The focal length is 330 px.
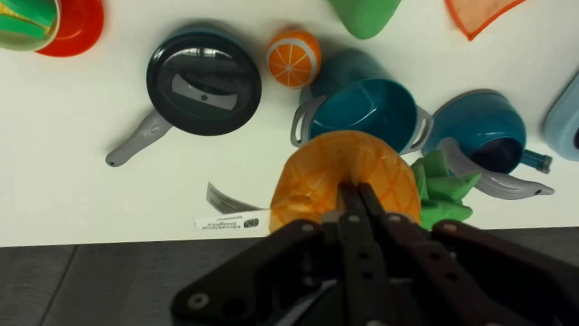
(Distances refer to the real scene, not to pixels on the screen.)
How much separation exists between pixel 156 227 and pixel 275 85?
0.287 metres

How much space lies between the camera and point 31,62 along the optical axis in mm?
326

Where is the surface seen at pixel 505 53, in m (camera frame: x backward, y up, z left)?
(-0.399, 0.133, -0.258)

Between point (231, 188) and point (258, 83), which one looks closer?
point (258, 83)

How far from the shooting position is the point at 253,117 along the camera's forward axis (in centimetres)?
40.4

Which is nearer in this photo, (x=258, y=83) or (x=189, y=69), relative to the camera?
(x=189, y=69)

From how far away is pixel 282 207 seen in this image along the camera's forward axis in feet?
0.562

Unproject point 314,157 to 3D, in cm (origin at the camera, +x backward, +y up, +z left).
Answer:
(-17.7, 0.4, -1.3)

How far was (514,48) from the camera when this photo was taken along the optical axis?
1.300 ft

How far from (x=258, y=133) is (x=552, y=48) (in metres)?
0.375

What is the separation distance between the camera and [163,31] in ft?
1.070

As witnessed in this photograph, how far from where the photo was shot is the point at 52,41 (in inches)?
11.87

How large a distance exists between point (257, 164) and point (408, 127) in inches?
7.92

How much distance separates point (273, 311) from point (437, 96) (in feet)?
1.302

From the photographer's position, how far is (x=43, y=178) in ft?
1.362

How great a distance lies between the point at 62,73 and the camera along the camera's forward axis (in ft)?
1.108

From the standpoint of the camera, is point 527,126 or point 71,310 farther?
point 71,310
